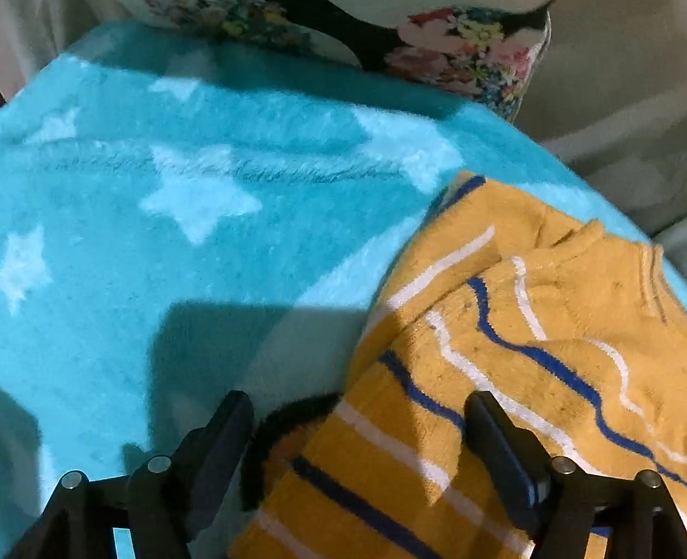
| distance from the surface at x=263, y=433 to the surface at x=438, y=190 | 13 centimeters. |
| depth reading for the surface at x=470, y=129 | 17 centimeters. |
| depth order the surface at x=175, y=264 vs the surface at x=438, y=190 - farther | The surface at x=438, y=190. |
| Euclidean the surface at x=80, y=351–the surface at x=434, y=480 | 14 centimeters. |
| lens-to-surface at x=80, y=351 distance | 11 centimeters. |
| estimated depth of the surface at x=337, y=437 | 9 centimeters. |
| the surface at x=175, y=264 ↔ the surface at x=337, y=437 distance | 9 centimeters. |
